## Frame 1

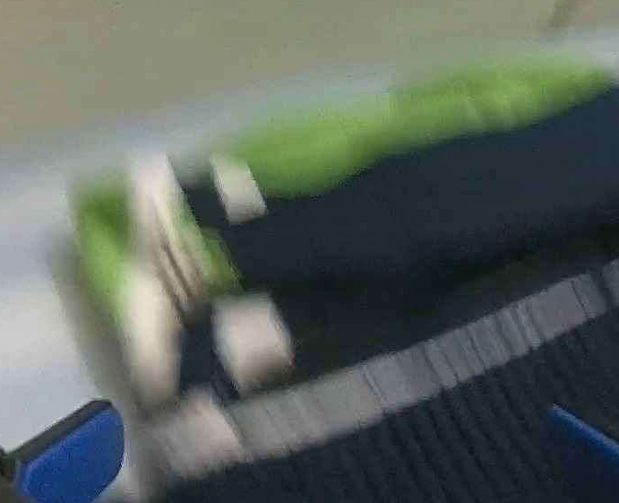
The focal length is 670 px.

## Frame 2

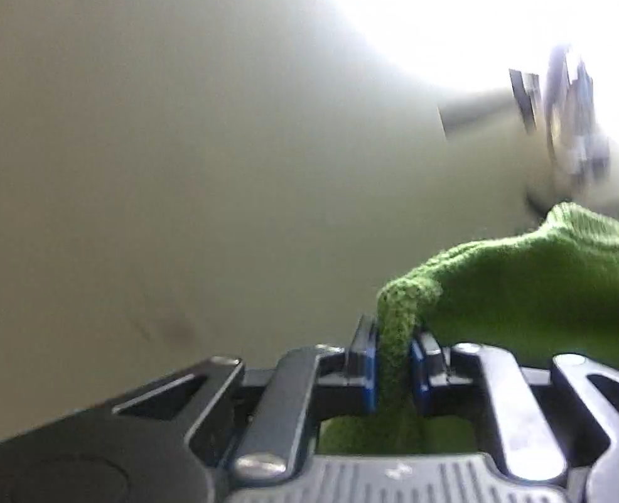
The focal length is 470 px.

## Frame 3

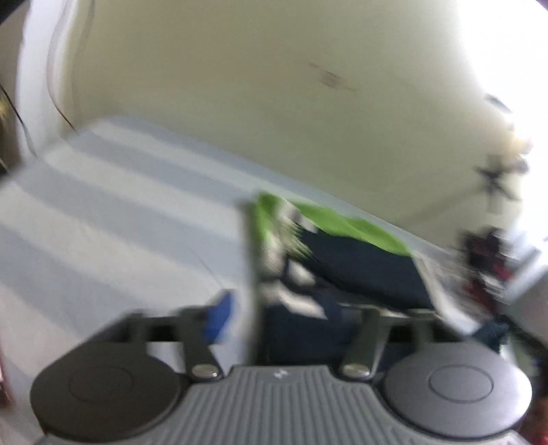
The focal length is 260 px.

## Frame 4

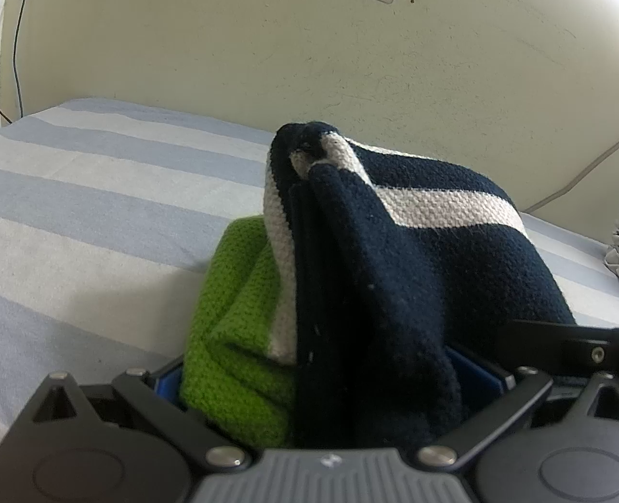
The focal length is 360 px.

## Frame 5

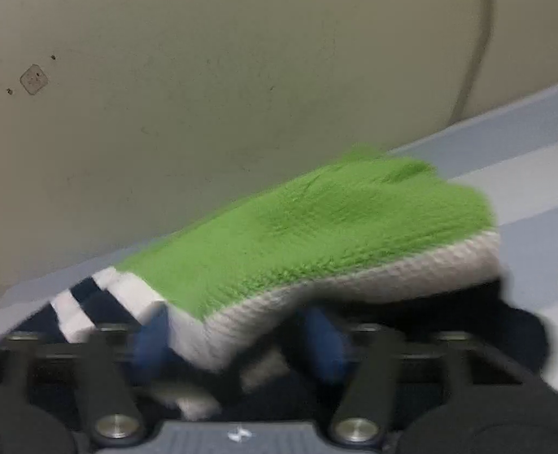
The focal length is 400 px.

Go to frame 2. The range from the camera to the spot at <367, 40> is 59 cm.
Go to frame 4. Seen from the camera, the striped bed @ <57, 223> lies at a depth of 22 cm.
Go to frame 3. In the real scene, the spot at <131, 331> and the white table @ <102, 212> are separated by 29 cm, point to point.
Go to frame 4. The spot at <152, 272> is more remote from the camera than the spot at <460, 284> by 8 cm.
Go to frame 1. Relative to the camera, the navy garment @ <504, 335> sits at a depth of 24 cm.
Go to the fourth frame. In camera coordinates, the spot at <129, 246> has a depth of 22 cm.
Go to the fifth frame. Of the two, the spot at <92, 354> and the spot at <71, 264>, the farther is the spot at <71, 264>.
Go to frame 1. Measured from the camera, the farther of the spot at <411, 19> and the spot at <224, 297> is the spot at <411, 19>.
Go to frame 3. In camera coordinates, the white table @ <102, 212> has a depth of 28 cm.
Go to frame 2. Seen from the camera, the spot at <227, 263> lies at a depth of 61 cm.
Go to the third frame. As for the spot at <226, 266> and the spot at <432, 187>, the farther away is the spot at <432, 187>.
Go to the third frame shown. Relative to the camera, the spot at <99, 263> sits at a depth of 23 cm.
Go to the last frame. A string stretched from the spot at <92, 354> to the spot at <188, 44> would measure 35 cm.
